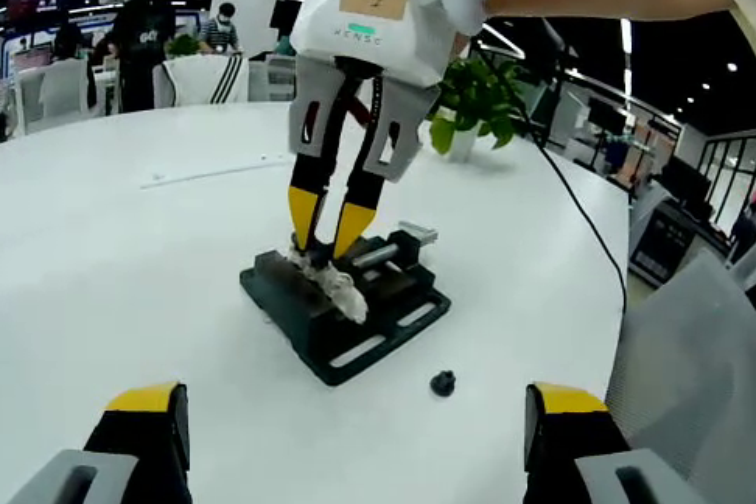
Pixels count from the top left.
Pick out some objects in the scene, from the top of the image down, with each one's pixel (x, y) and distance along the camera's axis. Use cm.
- green potted plant: [181, 45], 232.9 cm
- gray mesh chair: [280, 70], 288.1 cm
- gray mesh chair: [259, 77], 108.2 cm
- gray mesh chair: [181, 81], 88.0 cm
- green potted plant: [473, 101], 67.6 cm
- black computer monitor: [602, 114], 331.3 cm
- small black knob: [444, 383], 21.4 cm

